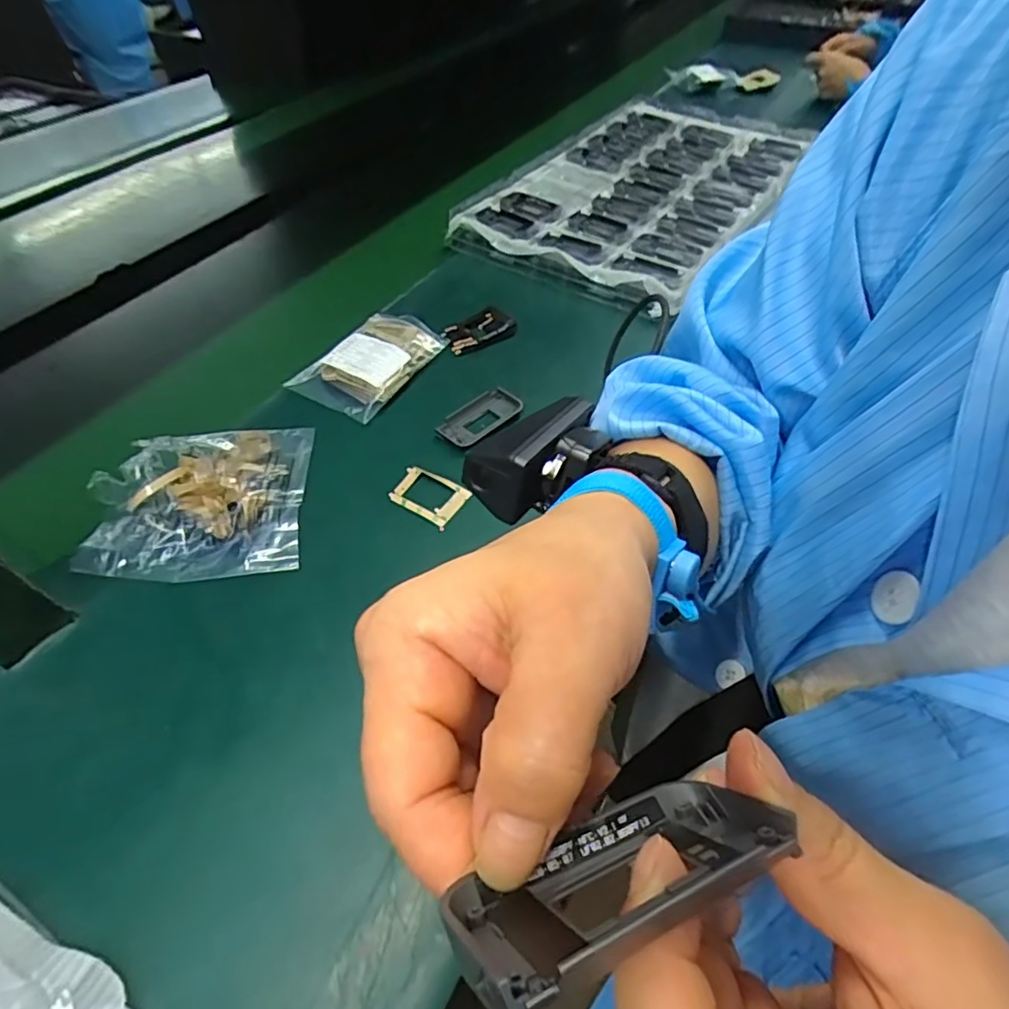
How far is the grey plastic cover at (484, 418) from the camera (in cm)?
50.1
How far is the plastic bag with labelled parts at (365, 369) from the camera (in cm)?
53.6
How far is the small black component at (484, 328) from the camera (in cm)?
57.8
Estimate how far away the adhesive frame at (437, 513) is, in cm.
44.7
